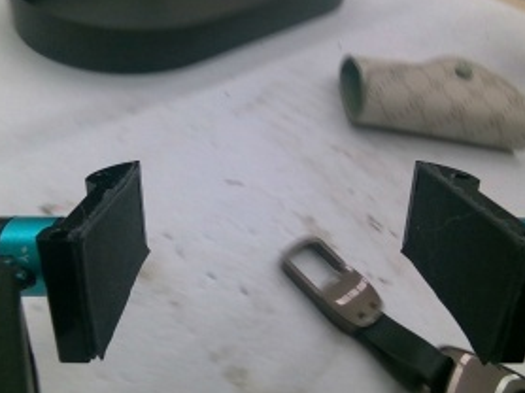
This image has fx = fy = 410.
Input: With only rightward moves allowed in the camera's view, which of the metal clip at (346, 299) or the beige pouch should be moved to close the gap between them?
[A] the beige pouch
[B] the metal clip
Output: [B] the metal clip
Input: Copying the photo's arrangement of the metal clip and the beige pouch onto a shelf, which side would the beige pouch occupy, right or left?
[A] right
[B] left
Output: [A] right
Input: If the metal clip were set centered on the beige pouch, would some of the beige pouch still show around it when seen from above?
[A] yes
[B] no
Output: [A] yes
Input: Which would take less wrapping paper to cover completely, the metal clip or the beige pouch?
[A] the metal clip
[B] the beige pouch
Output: [A] the metal clip
